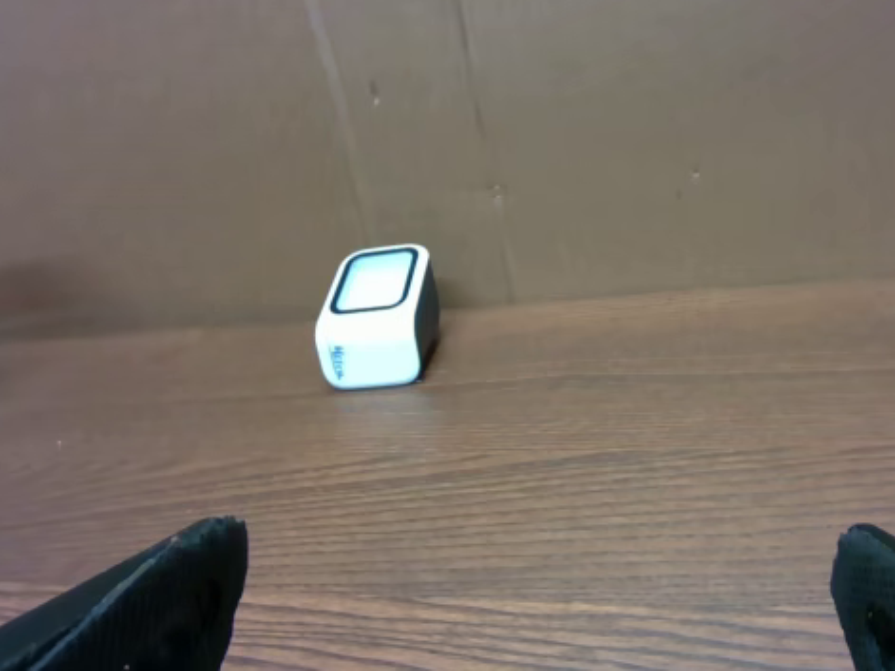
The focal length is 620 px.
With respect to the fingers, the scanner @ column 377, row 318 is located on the left.
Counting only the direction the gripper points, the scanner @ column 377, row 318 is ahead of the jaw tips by forty centimetres.
